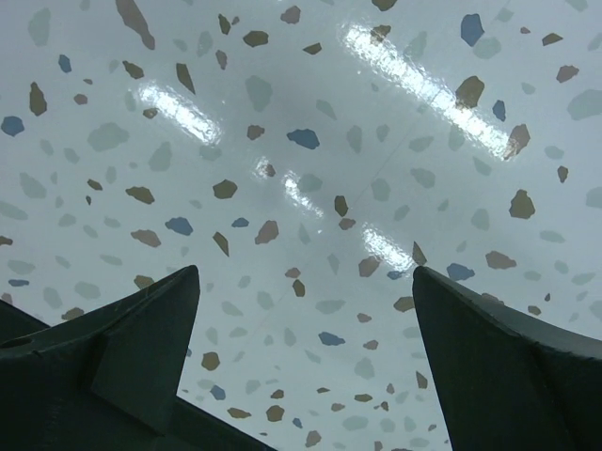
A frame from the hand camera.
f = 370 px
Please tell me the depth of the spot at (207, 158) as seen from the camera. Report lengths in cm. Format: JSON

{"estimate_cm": 23.2}

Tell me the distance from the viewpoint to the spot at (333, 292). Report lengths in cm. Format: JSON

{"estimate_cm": 26.0}

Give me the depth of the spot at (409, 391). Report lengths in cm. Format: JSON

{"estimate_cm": 28.6}

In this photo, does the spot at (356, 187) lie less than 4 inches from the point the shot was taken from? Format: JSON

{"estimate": false}

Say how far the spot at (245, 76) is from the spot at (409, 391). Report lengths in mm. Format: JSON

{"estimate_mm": 254}

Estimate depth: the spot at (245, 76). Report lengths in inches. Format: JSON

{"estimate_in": 8.4}

